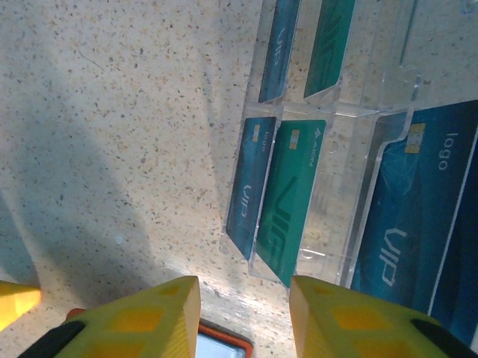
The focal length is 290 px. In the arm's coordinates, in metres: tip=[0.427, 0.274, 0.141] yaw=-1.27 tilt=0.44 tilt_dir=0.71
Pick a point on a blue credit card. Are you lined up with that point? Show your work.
Blue credit card: pixel (258, 132)
Going straight down, the gripper lands at: (268, 233)
Error right in the image ≈ -0.009 m
Error up in the image ≈ 0.060 m
Image right, in the arm's axes = (cos(yaw), sin(yaw)) = (cos(-1.27), sin(-1.27)) = (0.296, -0.955)
Image up, in the arm's axes = (-sin(yaw), cos(yaw)) = (0.955, 0.296)
Move = error right * image right + error up * image up = -0.009 * (0.296, -0.955) + 0.060 * (0.955, 0.296) = (0.055, 0.026) m
Goal = tip + move = (0.427, 0.274) + (0.055, 0.026) = (0.482, 0.300) m
Distance to move = sqrt(0.055^2 + 0.026^2) = 0.061 m
Lined up (within 0.02 m)? 0.061 >= 0.02, so no
